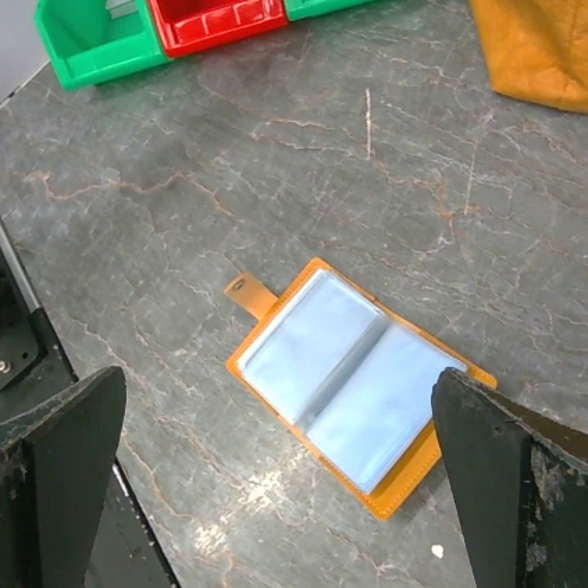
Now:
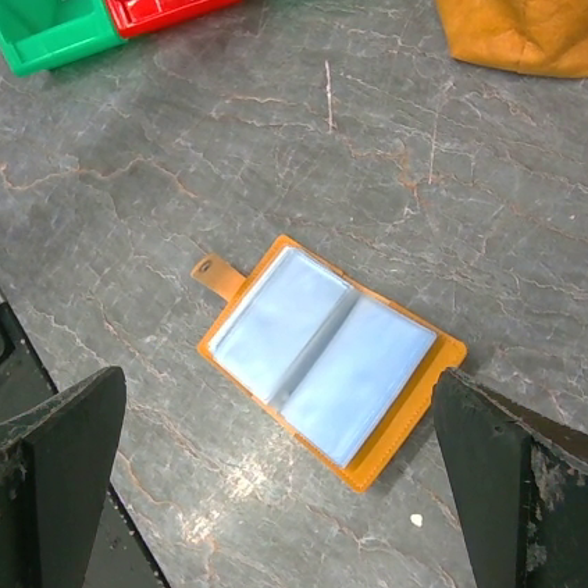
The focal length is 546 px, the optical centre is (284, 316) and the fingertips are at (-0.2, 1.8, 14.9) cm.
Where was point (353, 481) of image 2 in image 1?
[376, 508]
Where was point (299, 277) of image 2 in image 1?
[331, 300]
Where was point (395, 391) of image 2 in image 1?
[422, 421]
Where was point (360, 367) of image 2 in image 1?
[388, 394]
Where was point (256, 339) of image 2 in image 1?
[285, 360]
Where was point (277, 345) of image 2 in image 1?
[305, 366]
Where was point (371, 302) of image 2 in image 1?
[402, 329]
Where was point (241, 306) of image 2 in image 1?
[271, 326]
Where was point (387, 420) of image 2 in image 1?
[413, 449]
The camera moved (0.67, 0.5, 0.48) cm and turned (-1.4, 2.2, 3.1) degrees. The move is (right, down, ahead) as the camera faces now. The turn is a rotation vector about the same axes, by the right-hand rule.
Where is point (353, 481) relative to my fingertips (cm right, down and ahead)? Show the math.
Match in image 1: (376, 508)
Lens distortion: small
Corrected for the turn = (376, 508) rotated by (1.4, -2.2, -3.1) degrees = (364, 487)
Shift in x = 364 − 353 = 11 px
Pixels from centre = 364 − 284 = 80 px
Depth = (focal length × move right − pixels from centre × move ahead) ÷ shift = (546 × 0.67 − 80 × 0.48) ÷ 11 = (365.82 − 38.4) ÷ 11 = 327.42 ÷ 11 = 29.8 cm
Right of the camera = (x − centre x) × depth ÷ focal length = (353 − 284) × 29.8 ÷ 546 = 3.8 cm
Down from the camera = (y − centre y) × depth ÷ focal length = (481 − 316) × 29.8 ÷ 546 = 9.0 cm
Offset = (right, down, depth) − fingertips = (3.8, 9.0, 29.8) − (-0.2, 1.8, 14.9) = (4.0, 7.2, 14.9) cm
Between the fingers? no
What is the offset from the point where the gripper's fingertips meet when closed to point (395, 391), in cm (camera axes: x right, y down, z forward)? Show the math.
Match in image 1: (422, 421)
Lens distortion: small
Corrected for the turn = (422, 421) rotated by (1.4, -2.2, -3.1) degrees = (404, 399)
Shift in x = 404 − 395 = 9 px, too small to triangulate
Depth ≈ 30.6 cm
Right of the camera = (x − centre x) × depth ÷ focal length = (395 − 284) × 30.6 ÷ 546 = 6.2 cm
Down from the camera = (y − centre y) × depth ÷ focal length = (391 − 316) × 30.6 ÷ 546 = 4.2 cm
Offset = (right, down, depth) − fingertips = (6.2, 4.2, 30.6) − (-0.2, 1.8, 14.9) = (6.4, 2.4, 15.7) cm
Between the fingers? no
